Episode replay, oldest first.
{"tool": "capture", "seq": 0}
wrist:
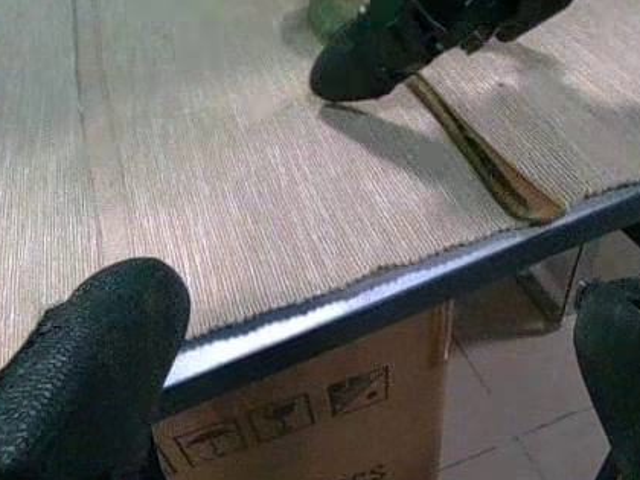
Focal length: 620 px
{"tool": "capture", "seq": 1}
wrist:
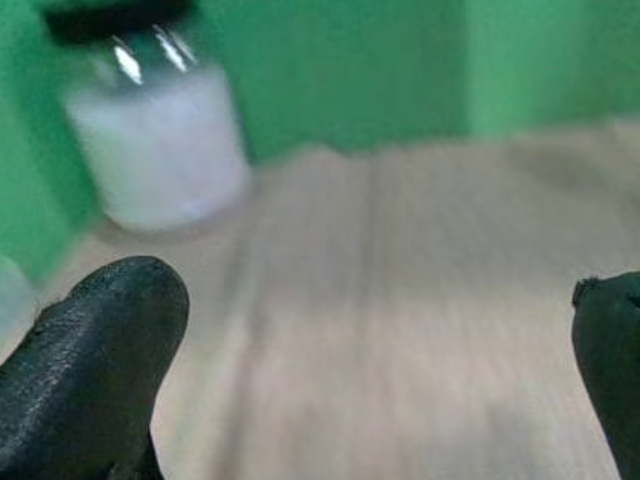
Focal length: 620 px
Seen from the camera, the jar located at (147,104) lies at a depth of 377 millimetres.
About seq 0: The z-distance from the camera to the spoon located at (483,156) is 243 millimetres.
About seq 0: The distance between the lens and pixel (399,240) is 223 millimetres.
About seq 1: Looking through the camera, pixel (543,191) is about 394 millimetres away.
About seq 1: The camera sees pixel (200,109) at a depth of 395 millimetres.
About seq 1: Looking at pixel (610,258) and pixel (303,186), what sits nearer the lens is pixel (610,258).
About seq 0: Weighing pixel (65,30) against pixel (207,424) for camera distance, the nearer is pixel (65,30).
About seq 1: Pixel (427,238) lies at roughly 371 millimetres from the camera.
